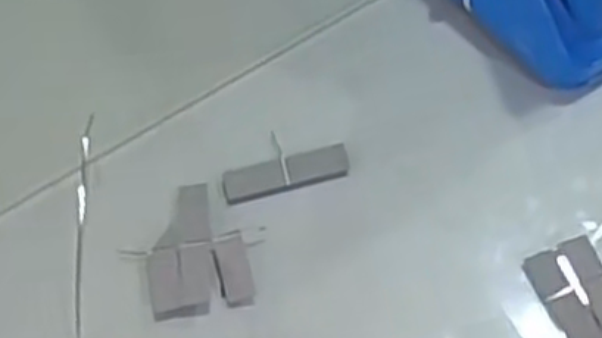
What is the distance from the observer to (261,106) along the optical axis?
32.2 cm

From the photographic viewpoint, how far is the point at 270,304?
0.977ft

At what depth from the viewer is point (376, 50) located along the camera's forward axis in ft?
1.068

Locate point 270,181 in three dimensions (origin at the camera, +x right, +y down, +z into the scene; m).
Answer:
(-0.010, 0.004, 0.311)

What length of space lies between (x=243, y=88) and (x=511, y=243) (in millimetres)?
100

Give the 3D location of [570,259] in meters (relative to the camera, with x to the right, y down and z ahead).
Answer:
(0.080, 0.027, 0.292)

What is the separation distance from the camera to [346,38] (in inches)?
12.91

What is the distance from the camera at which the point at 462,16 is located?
32.6 cm

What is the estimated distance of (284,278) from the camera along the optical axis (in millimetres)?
299

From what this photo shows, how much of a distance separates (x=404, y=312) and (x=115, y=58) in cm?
12.9

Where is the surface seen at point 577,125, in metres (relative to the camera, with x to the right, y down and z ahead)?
(0.087, -0.014, 0.308)

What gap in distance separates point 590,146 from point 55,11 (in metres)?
0.183

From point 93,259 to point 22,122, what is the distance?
0.190 feet

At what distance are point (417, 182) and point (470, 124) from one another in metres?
0.026

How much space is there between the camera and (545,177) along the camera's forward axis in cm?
30.2

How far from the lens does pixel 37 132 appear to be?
0.332 m

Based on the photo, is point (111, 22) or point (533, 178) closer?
point (533, 178)

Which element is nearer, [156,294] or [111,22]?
[156,294]

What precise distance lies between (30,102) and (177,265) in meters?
0.079

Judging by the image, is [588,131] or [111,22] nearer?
[588,131]

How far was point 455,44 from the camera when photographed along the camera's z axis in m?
0.324
